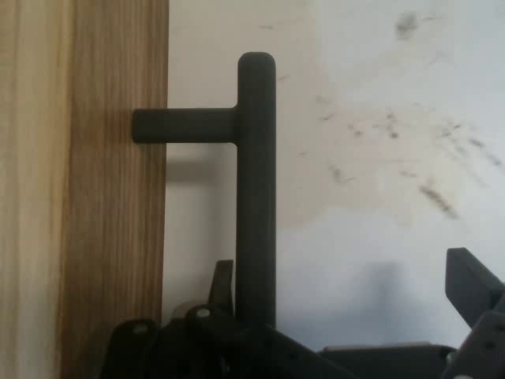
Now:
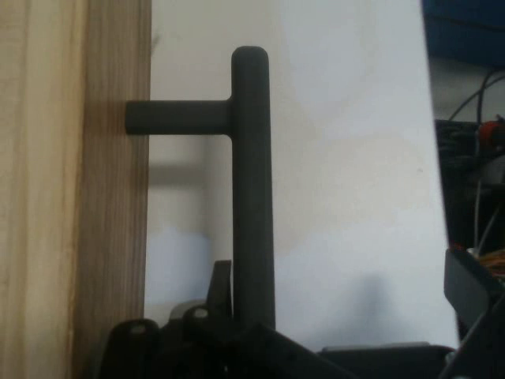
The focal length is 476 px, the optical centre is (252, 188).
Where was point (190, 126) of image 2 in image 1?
moved
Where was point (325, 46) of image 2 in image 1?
out of view
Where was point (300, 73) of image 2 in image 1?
out of view
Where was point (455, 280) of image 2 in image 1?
on the gripper
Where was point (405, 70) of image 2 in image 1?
out of view
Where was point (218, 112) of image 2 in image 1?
moved
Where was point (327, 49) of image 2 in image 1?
out of view
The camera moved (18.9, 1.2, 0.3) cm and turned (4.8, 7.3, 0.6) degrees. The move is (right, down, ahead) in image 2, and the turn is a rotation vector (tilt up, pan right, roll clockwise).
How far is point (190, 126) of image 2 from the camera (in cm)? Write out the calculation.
Match in image 1: it moved, so can't triangulate
Estimated depth ≈ 15.8 cm
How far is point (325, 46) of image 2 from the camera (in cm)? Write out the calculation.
Match in image 1: out of view, so can't triangulate
Estimated depth ≈ 27.3 cm
